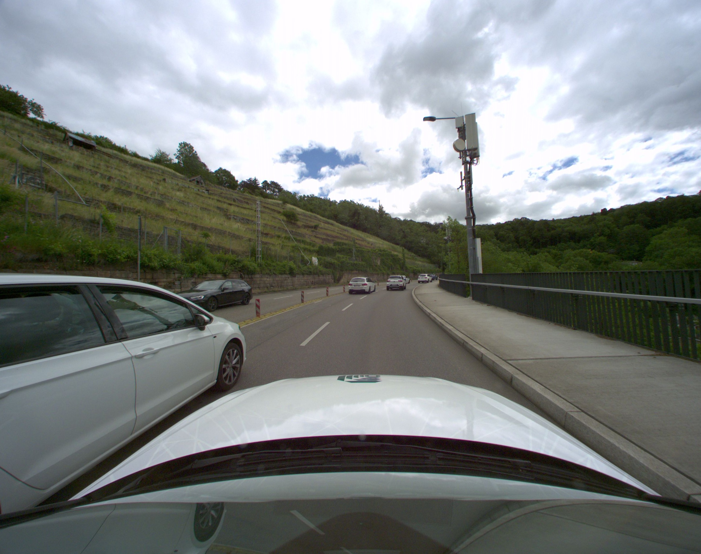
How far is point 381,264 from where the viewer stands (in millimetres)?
64706

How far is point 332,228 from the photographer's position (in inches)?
2855

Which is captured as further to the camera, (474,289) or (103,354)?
(474,289)

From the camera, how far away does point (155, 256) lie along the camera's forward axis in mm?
14506

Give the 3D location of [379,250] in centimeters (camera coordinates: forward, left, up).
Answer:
(6804, -619, 628)

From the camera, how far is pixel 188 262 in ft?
56.8

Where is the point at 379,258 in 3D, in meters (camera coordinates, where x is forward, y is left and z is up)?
(64.41, -5.93, 4.15)

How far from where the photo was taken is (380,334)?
22.8ft

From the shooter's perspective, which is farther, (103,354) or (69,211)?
(69,211)

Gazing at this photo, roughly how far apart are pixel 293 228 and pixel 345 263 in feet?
45.5

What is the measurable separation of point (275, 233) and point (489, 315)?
3961cm

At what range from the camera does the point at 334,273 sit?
139ft

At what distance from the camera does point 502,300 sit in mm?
9645

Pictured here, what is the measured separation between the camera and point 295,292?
81.1ft

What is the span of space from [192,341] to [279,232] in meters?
45.0

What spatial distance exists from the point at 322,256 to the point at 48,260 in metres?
36.0

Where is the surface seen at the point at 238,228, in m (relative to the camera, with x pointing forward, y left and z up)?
(34.52, 15.44, 6.14)

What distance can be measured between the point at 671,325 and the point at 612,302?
3.41ft

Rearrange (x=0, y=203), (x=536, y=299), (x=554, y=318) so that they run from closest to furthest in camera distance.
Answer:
(x=554, y=318) → (x=536, y=299) → (x=0, y=203)

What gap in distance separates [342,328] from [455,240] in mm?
22140

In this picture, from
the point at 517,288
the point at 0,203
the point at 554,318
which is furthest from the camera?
the point at 0,203

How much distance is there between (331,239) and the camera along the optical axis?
198ft

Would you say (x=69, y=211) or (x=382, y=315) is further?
(x=69, y=211)
